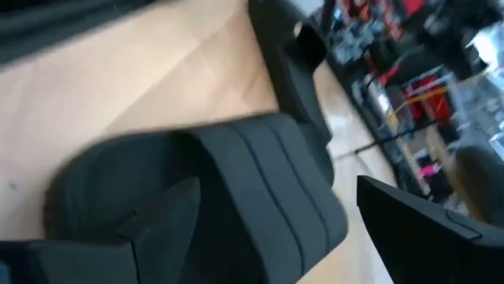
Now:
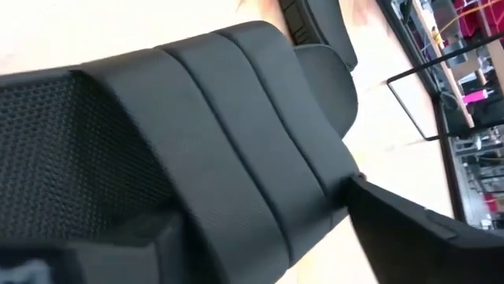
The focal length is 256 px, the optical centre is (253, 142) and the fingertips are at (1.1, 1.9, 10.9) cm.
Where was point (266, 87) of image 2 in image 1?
[286, 152]
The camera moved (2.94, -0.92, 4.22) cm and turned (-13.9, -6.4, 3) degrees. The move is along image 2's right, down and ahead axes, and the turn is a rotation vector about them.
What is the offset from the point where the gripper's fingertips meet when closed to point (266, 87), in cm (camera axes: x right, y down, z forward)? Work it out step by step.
In image 1: (286, 152)
Lens distortion: small
Without the rotation = (286, 152) rotated by (13.9, 6.4, -3) degrees = (316, 86)
Disparity in x = 316 - 266 = 50 px
Pixels from centre = 316 - 253 = 63 px
Depth = (focal length × move right - pixels from centre × move ahead) / disparity = (256 × 2.94 - 63 × 4.22) / 50 = (752.64 - 265.86) / 50 = 486.78 / 50 = 9.7 cm
Right of the camera = (x - centre x) × depth / focal length = (266 - 253) × 9.7 / 256 = 0.5 cm
Down from the camera = (y - centre y) × depth / focal length = (87 - 142) × 9.7 / 256 = -2.1 cm
Offset = (right, down, depth) - fingertips = (0.5, -2.1, 9.7) - (1.1, 1.9, 10.9) = (-0.6, -4.0, -1.2) cm
Between the fingers? no
